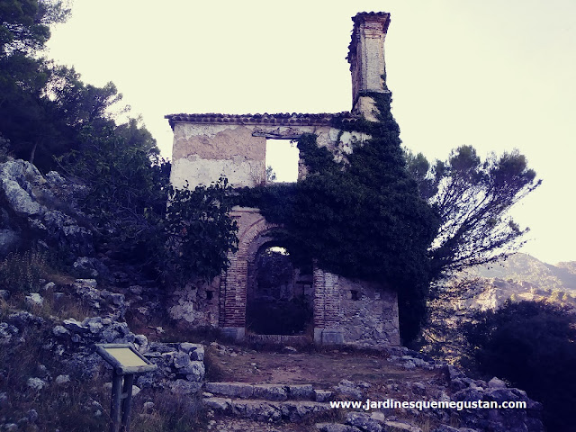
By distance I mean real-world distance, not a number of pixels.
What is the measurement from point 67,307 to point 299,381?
493 cm

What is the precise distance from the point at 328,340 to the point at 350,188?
477 centimetres

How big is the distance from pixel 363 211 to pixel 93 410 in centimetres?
960

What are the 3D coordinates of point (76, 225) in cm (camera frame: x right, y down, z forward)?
(-607, 27, 1221)

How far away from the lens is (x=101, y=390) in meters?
6.16

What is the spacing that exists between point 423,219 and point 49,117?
600 inches

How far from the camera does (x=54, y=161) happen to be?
17.2m

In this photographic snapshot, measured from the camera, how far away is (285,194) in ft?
46.0

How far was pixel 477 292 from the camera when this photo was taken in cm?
1844

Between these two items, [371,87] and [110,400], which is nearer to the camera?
[110,400]

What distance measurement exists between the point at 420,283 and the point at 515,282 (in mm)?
36699

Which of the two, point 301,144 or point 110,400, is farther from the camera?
point 301,144

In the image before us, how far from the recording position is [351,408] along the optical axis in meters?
7.47

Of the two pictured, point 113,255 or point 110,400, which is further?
point 113,255

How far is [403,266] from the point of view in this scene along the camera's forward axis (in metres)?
13.1

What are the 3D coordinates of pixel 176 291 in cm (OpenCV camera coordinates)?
(-340, 230, 1298)

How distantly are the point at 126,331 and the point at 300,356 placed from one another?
521 cm

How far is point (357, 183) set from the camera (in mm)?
14000

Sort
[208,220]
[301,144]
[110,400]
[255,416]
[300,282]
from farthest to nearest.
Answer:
[300,282], [301,144], [208,220], [255,416], [110,400]

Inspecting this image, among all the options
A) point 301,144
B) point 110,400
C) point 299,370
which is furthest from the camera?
point 301,144

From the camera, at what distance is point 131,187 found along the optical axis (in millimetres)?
12430

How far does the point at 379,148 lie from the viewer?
47.8 feet

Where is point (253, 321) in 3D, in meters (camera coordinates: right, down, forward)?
(-1.35, 4.13, 16.59)
